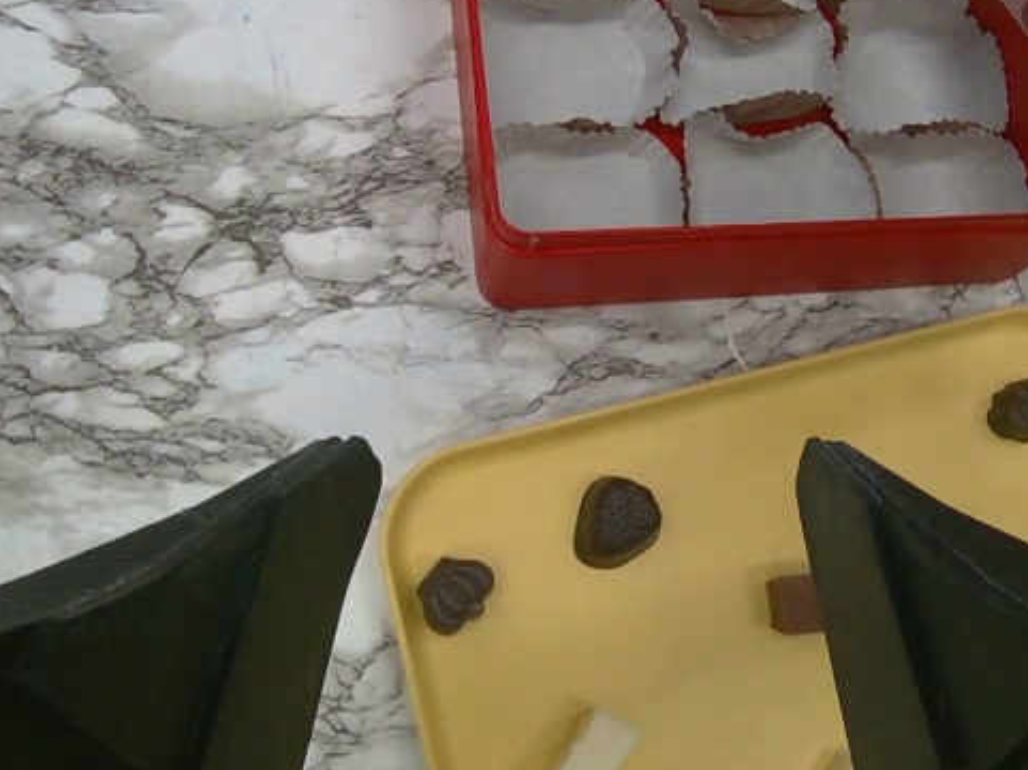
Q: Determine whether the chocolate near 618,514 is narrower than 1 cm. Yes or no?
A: No
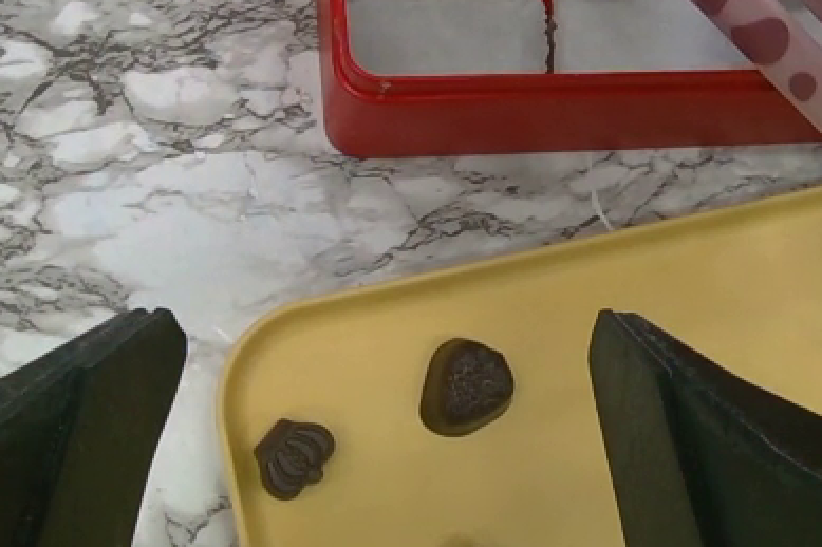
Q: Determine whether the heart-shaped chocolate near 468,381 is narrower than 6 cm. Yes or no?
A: Yes
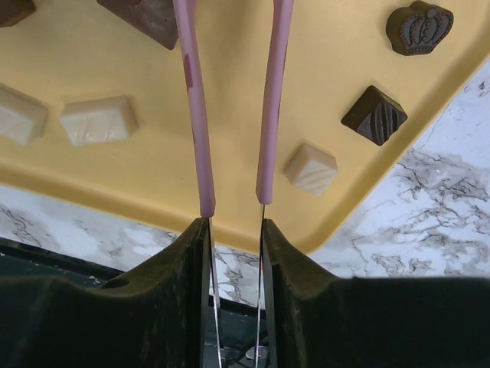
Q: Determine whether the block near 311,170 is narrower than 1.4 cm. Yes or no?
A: No
